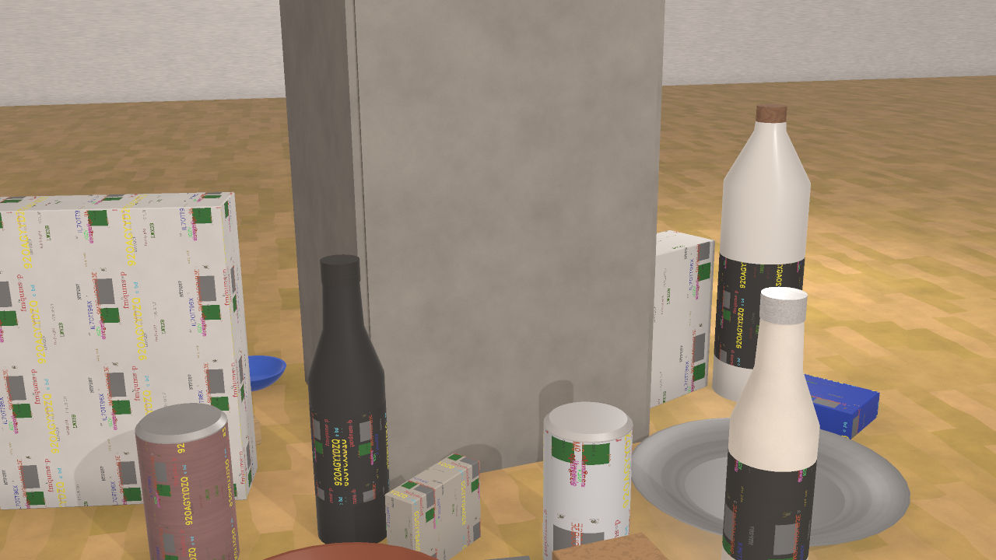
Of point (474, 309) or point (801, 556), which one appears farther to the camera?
point (474, 309)

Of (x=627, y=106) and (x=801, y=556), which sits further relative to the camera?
(x=627, y=106)

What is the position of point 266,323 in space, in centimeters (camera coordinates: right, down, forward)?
(-31.1, 5.8, 133.3)

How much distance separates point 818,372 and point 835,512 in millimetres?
335

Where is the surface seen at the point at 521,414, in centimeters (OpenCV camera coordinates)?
(2.2, 12.4, 91.4)

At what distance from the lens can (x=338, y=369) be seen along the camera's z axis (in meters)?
0.75

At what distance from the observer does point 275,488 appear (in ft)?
2.92

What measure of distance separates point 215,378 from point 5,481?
0.20 metres

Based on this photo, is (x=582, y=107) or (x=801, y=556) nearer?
(x=801, y=556)

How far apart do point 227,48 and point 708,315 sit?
341.8 centimetres

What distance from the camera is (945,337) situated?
1.25 m

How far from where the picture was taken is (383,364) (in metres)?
0.85

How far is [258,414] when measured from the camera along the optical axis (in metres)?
1.05

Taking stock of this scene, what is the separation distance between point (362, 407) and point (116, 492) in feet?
0.86

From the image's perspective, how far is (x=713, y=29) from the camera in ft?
14.79

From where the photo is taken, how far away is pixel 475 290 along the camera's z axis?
863 mm

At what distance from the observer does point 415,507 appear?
28.59 inches
